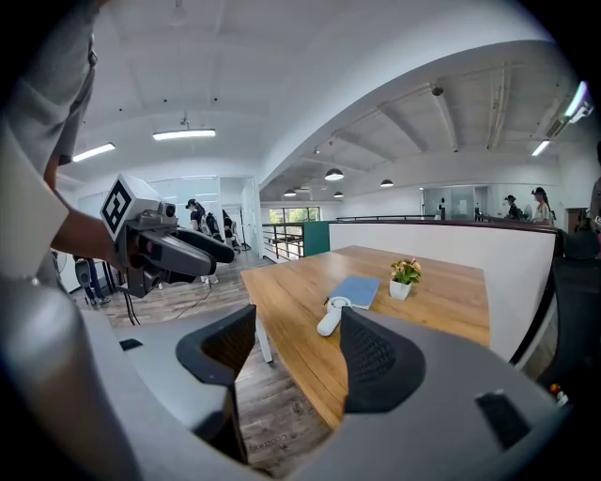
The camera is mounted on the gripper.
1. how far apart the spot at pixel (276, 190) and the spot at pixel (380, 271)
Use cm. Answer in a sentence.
Measured point to point, the spot at pixel (276, 190) and the spot at pixel (380, 271) are 566.6 centimeters apart.
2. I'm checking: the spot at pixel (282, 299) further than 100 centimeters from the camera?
nope
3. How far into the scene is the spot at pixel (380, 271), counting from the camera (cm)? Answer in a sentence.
From the lens, the spot at pixel (380, 271) is about 67.0 centimeters away.
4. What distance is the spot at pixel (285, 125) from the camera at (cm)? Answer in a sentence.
The distance from the camera to the spot at pixel (285, 125) is 227.7 centimeters.
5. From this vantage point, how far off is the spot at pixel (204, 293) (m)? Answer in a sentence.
The spot at pixel (204, 293) is at a depth of 2.112 meters.
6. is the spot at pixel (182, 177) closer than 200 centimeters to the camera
nope
